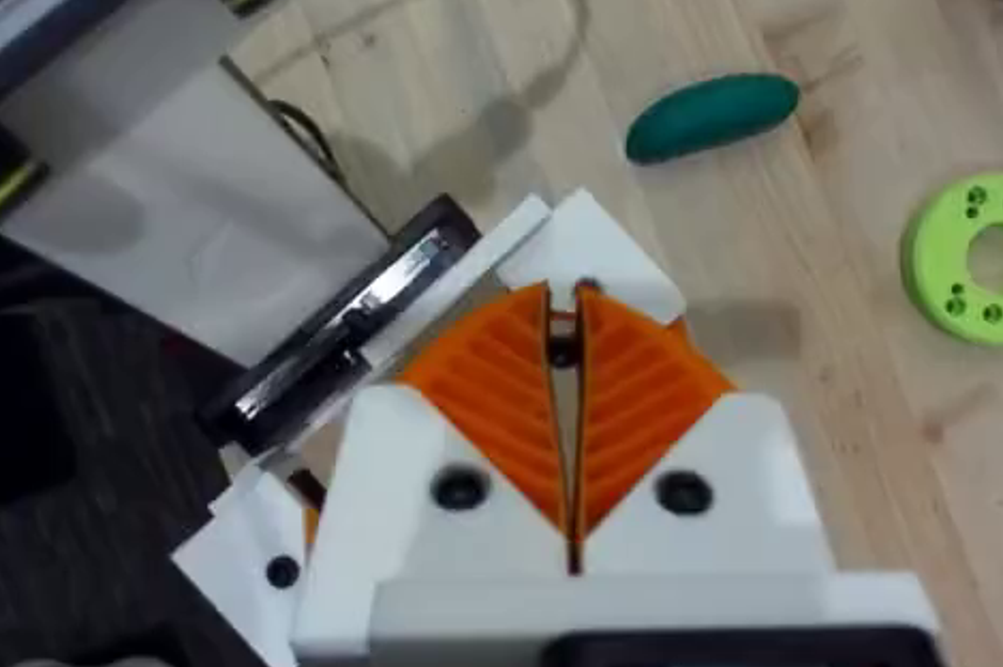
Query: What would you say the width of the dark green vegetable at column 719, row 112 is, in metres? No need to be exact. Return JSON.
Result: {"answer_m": 0.03}
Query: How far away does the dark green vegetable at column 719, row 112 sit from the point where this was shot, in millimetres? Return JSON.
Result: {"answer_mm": 390}
